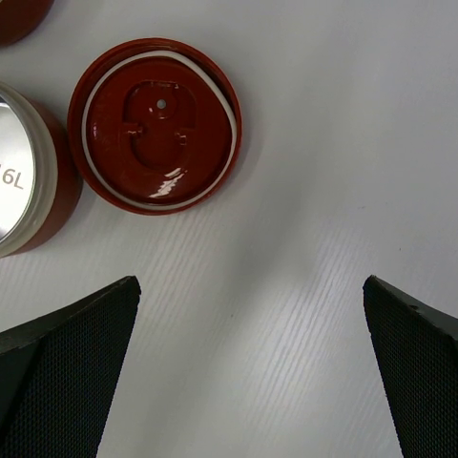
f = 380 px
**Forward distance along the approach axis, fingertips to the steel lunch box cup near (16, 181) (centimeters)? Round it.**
Around 11 cm forward.

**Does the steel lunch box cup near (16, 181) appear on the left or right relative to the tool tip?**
Going by the photo, left.

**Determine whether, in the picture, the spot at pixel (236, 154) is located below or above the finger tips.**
In the picture, the spot at pixel (236, 154) is above the finger tips.

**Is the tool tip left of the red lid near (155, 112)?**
No

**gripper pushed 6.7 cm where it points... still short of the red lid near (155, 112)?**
Yes

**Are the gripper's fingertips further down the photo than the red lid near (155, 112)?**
Yes.

